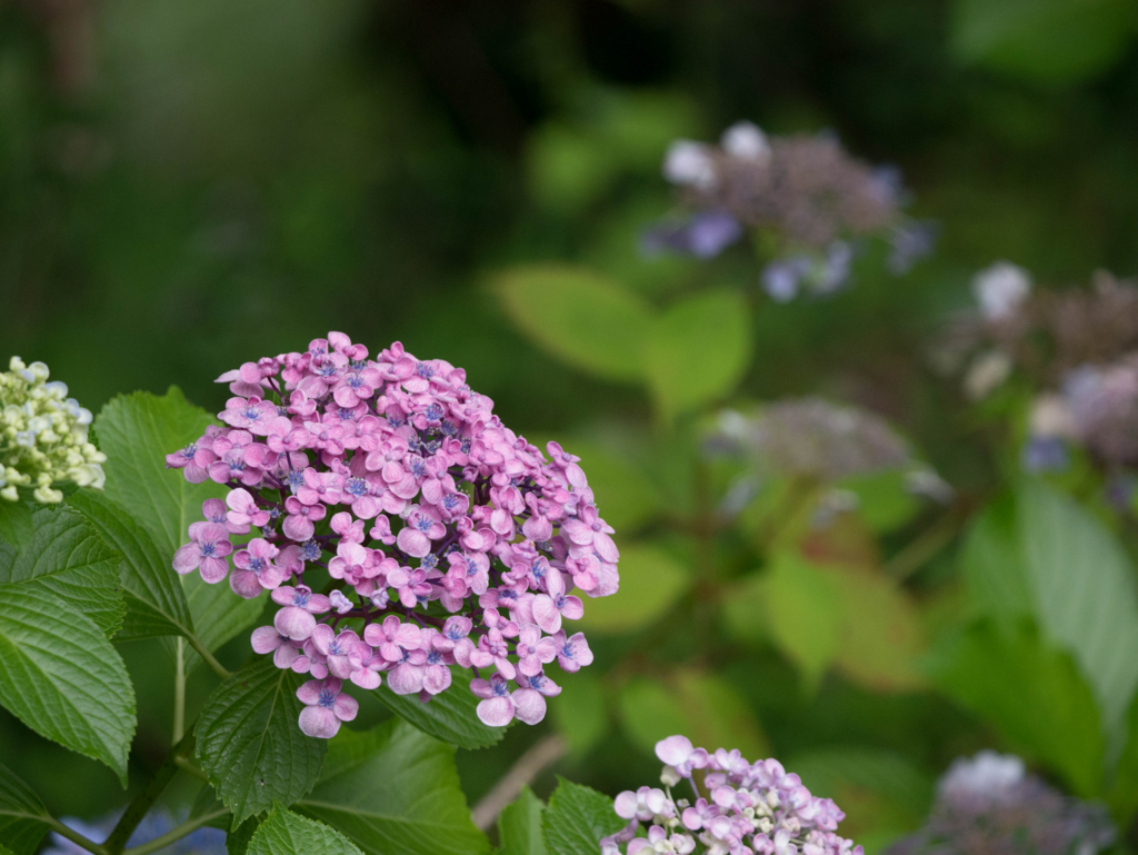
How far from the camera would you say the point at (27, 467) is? 48.0 cm
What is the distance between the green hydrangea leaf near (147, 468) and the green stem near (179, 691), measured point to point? 7.8 cm
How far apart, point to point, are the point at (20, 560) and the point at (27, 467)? 3.6 cm
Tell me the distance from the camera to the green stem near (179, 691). 54.8 cm
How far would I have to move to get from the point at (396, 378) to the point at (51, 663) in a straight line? 13.4 cm
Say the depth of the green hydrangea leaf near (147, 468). 56.1 cm
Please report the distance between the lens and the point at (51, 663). 47.8 cm
